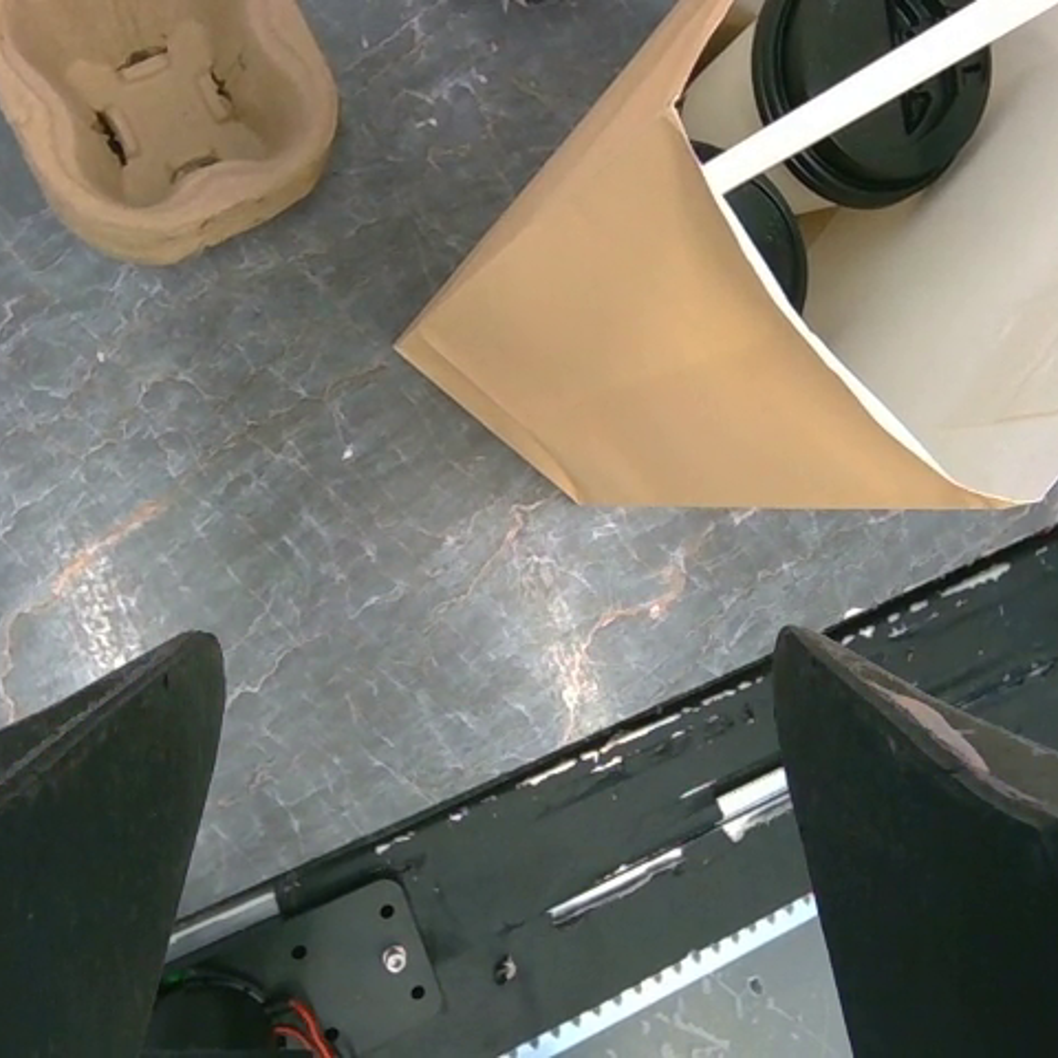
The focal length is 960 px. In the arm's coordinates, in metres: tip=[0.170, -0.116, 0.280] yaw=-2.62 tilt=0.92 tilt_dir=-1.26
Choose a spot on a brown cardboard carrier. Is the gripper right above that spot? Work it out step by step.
Brown cardboard carrier: pixel (611, 336)
Where the gripper would land: (334, 583)
Error right in the image ≈ 0.053 m
Error up in the image ≈ 0.071 m
Image right, in the arm's axes = (cos(yaw), sin(yaw)) = (cos(-2.62), sin(-2.62)) = (-0.867, -0.498)
Image up, in the arm's axes = (-sin(yaw), cos(yaw)) = (0.498, -0.867)
Move = error right · image right + error up · image up = 0.053 · (-0.867, -0.498) + 0.071 · (0.498, -0.867) = (-0.011, -0.088) m
Goal = tip + move = (0.170, -0.116) + (-0.011, -0.088) = (0.159, -0.204) m
Length of the move = √((-0.011)² + (-0.088)²) = 0.089 m
Lined up (within 0.02 m)? 0.089 ≥ 0.02, so no
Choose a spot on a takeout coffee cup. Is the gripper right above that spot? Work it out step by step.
Takeout coffee cup: pixel (812, 42)
Where the gripper would land: (334, 583)
Error right in the image ≈ 0.145 m
Error up in the image ≈ 0.184 m
Image right, in the arm's axes = (cos(yaw), sin(yaw)) = (cos(-2.62), sin(-2.62)) = (-0.867, -0.498)
Image up, in the arm's axes = (-sin(yaw), cos(yaw)) = (0.498, -0.867)
Move = error right · image right + error up · image up = 0.145 · (-0.867, -0.498) + 0.184 · (0.498, -0.867) = (-0.034, -0.232) m
Goal = tip + move = (0.170, -0.116) + (-0.034, -0.232) = (0.136, -0.348) m
Length of the move = √((-0.034)² + (-0.232)²) = 0.234 m
Lined up (within 0.02 m)? 0.234 ≥ 0.02, so no
